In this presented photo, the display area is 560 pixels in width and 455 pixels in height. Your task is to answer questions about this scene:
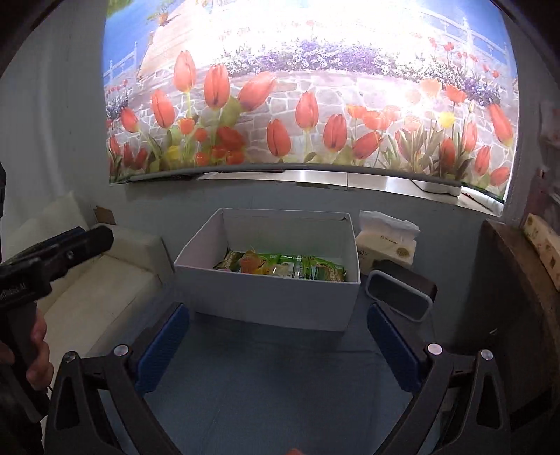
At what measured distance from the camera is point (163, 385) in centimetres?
25.2

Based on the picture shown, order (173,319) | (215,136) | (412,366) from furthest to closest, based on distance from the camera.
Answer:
1. (215,136)
2. (173,319)
3. (412,366)

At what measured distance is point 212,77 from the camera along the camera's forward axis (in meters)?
0.429

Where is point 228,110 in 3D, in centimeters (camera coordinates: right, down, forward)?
(-12.6, -34.7, 48.4)

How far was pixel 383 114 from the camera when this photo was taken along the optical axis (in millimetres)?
406

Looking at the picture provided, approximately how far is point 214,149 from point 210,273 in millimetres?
405

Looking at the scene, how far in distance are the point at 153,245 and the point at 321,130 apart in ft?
2.637

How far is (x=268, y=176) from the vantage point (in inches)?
24.77

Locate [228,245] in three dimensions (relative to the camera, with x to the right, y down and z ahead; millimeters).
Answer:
(-120, 9, 531)

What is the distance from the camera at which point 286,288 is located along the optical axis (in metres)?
0.294

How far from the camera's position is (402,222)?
1.200 feet

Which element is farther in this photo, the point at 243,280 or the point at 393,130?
the point at 393,130

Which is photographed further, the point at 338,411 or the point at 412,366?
the point at 338,411

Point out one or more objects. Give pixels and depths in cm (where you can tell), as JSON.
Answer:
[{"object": "dark wooden cabinet", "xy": [518, 298]}, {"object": "small grey-rimmed bin", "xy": [399, 298], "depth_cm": 33.6}, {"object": "tissue pack", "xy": [387, 245], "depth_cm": 39.5}]

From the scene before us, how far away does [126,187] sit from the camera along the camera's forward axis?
79.8 centimetres

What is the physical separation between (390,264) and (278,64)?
0.516m

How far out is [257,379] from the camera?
272 mm

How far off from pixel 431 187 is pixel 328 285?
50.5 cm
